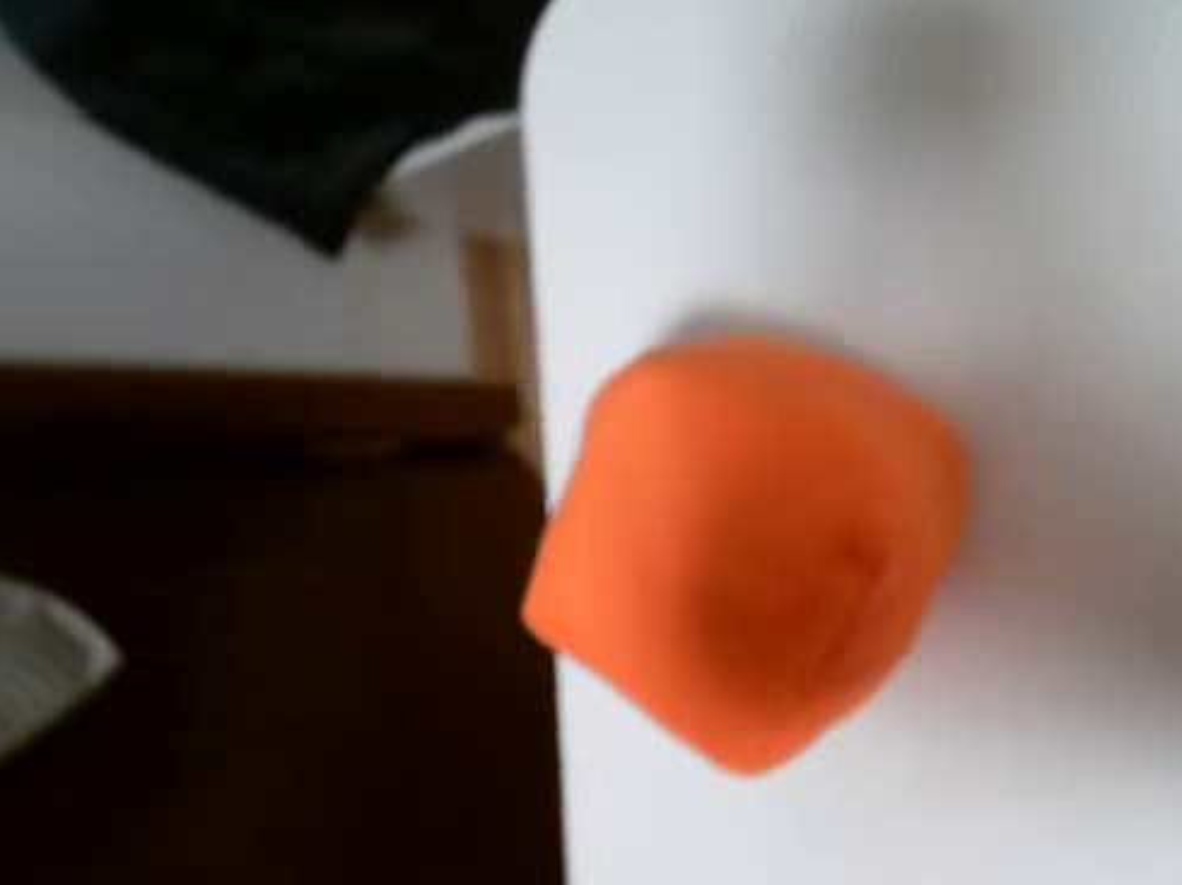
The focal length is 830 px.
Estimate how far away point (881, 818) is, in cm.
20.0
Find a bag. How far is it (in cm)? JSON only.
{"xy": [758, 546], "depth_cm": 15.8}
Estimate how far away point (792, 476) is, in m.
0.156
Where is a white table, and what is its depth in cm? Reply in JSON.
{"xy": [1144, 876], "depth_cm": 17.3}
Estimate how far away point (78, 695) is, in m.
0.479
